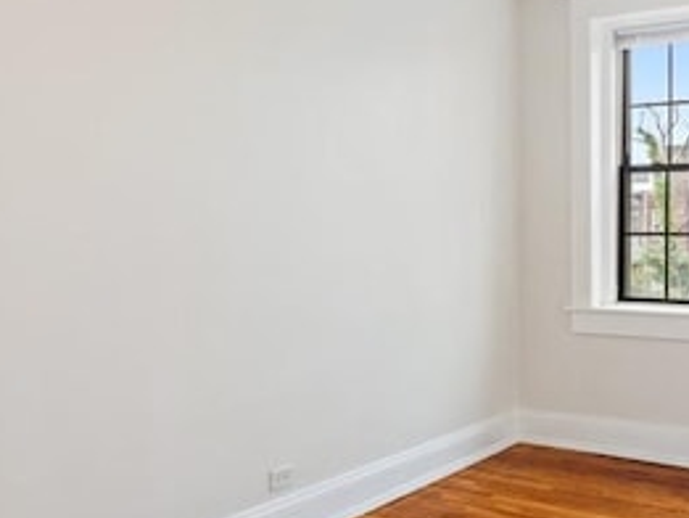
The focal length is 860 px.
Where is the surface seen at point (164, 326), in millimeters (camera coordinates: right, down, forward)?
(-604, 226, 3200)

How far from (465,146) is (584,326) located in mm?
1233

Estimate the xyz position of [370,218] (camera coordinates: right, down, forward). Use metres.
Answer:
(0.14, -0.19, 4.03)

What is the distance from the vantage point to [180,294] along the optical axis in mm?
3240

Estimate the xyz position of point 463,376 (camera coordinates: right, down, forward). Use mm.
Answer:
(653, 627, 4667)

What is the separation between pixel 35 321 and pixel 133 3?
1.08 m

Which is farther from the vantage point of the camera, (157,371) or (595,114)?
(595,114)

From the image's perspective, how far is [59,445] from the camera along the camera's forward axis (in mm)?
2933

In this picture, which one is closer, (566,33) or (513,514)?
(513,514)

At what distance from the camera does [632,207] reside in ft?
15.9

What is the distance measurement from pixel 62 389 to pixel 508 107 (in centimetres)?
299

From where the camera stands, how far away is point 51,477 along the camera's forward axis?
9.57ft

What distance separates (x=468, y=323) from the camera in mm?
4688

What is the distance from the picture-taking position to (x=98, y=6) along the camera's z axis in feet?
9.66

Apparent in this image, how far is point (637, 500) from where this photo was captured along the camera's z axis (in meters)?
3.93

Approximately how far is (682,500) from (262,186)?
2.38 m

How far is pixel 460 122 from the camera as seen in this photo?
4573mm

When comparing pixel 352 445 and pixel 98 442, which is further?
pixel 352 445

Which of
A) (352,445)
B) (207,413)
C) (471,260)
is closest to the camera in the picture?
(207,413)

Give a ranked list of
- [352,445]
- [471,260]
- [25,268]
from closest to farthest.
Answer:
[25,268] → [352,445] → [471,260]

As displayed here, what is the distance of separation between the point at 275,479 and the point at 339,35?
6.18ft

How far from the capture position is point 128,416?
3116mm

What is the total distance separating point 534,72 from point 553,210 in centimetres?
82
